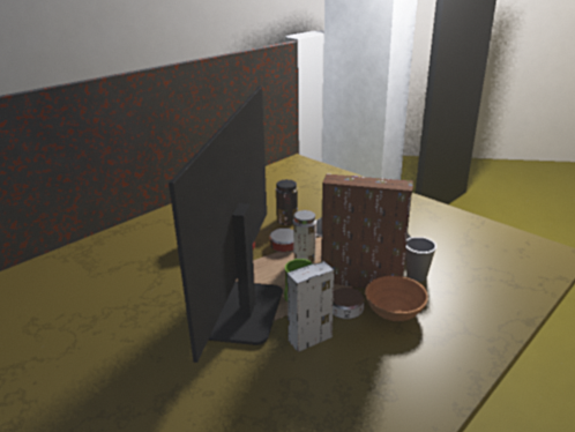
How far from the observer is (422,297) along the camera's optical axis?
4.044ft

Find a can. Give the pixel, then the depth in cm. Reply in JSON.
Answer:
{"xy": [282, 240], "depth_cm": 147.6}

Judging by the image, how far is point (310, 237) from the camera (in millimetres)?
1382

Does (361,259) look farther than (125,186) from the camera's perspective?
No

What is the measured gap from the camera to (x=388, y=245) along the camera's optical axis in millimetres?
1252

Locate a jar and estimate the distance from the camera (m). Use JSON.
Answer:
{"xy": [305, 236], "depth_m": 1.377}

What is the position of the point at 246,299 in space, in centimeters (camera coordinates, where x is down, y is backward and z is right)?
(19.3, -120.0, -9.4)

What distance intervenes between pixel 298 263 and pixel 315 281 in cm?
23.2

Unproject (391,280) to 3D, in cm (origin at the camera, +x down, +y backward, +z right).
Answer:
(16.0, -128.3, 26.2)

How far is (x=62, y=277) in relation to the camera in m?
1.404

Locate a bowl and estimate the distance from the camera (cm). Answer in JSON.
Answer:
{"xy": [396, 297], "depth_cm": 127.7}

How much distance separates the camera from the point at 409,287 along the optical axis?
127.0cm

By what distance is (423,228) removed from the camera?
159.8 cm

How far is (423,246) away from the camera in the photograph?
1.368 metres

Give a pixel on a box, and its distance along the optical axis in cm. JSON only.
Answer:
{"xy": [310, 305], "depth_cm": 109.1}

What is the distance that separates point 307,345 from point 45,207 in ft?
2.768

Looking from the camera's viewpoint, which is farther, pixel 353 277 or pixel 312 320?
pixel 353 277

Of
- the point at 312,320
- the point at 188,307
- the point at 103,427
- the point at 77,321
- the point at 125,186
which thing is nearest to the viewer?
the point at 188,307

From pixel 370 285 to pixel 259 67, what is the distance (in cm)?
97.6

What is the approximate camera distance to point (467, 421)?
96.2 cm

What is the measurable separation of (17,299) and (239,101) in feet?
3.118
